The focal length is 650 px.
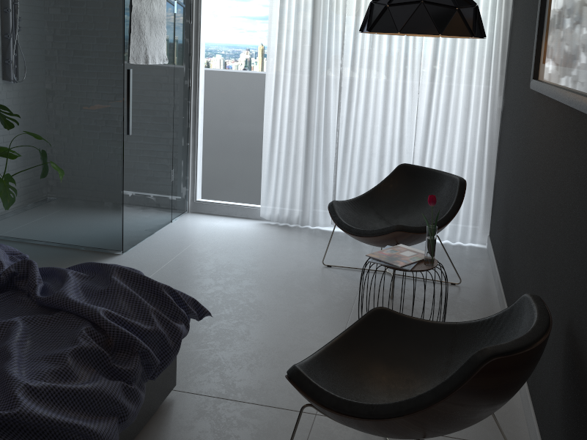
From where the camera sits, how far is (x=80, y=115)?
4.33m

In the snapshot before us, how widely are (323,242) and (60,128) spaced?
208 centimetres

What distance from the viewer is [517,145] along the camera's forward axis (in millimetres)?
3772

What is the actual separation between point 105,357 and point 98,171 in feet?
8.47

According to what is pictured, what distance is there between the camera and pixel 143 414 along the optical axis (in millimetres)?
2547

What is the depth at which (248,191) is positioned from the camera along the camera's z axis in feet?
18.2

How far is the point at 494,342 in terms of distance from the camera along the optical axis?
237 centimetres

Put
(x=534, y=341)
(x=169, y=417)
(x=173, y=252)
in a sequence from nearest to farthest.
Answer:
(x=534, y=341) → (x=169, y=417) → (x=173, y=252)

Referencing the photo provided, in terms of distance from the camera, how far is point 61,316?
218 centimetres

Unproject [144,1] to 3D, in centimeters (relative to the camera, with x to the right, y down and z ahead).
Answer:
(-102, -149, 432)

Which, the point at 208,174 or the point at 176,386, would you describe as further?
the point at 208,174

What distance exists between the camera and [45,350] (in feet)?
6.63

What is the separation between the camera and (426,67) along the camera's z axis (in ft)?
15.9

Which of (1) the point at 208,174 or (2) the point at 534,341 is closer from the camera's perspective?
(2) the point at 534,341

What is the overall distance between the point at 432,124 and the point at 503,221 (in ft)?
3.60

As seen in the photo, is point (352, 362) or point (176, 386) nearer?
point (352, 362)

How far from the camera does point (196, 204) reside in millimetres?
5624

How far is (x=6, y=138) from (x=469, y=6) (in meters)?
3.28

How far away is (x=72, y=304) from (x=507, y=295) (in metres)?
2.50

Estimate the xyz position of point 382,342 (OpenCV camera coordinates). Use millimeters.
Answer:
(348, 479, 2601)

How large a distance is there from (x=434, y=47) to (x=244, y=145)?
1759mm

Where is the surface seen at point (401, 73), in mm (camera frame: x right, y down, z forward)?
(834, -1131, 4916)

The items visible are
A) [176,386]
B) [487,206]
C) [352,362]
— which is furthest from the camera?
[487,206]
